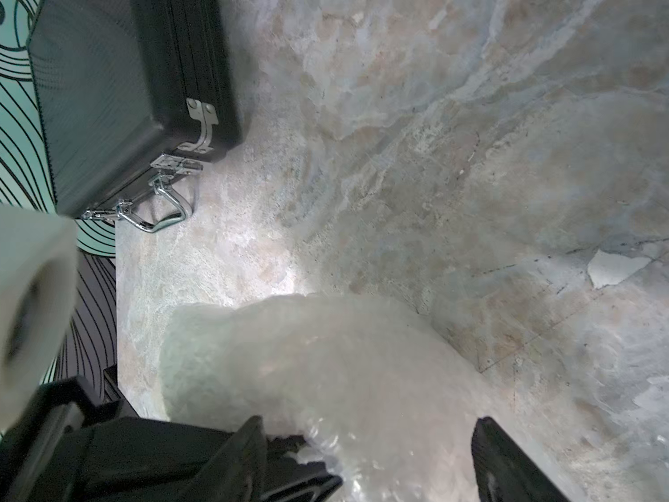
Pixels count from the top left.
Give the vertical distance between the gripper's pointing direction and the black case at (124, 58) in the hand-mounted camera view. Give it in inches. Positive means up.
4.6
What's the left-right separation from the fingertips to the black case at (124, 58) in inches? Use signs: + is right.
-7.4
Robot, how far forward along the approach axis is the black case at (124, 58) from your fingertips in inches?
8.2
